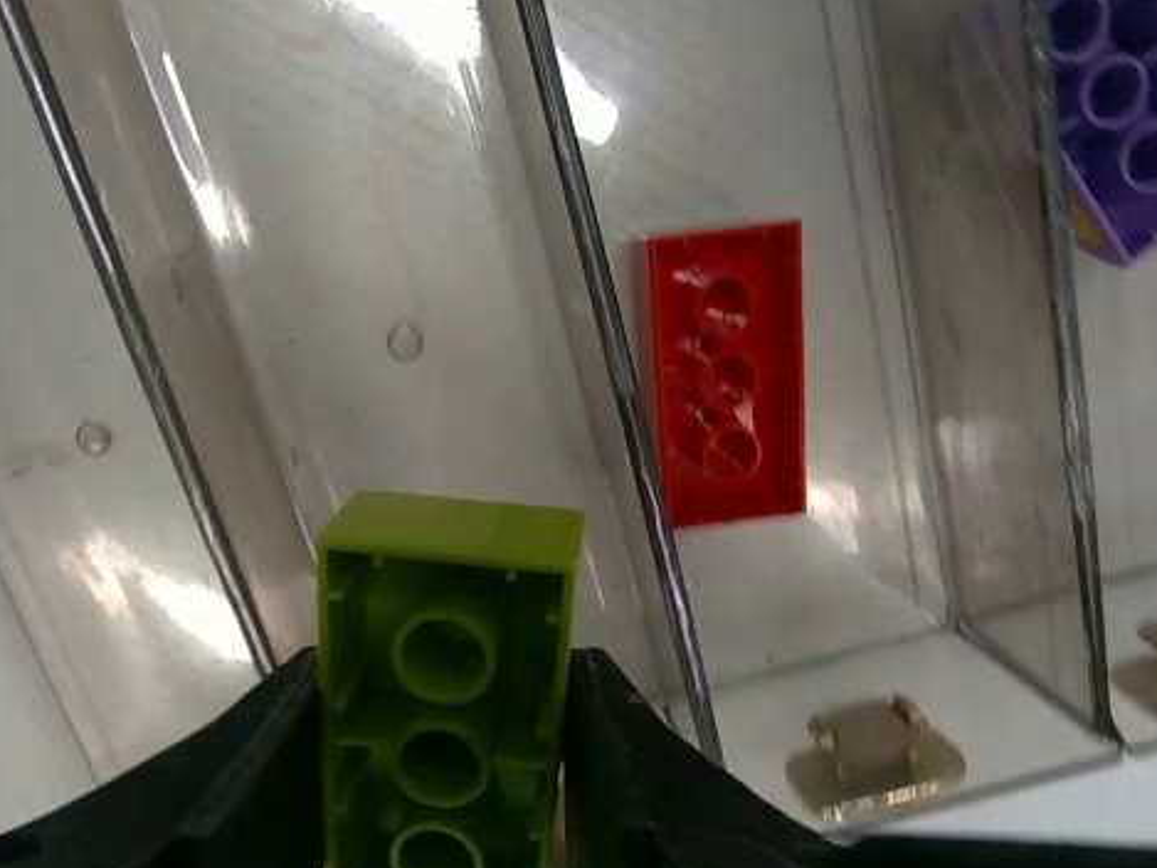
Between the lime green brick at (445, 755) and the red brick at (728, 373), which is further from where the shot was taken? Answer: the red brick
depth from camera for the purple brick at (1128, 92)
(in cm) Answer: 19.1 cm
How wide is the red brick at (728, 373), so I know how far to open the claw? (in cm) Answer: 3.2 cm
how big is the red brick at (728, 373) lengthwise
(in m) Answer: 0.062 m
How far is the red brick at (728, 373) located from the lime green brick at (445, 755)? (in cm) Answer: 11.5 cm
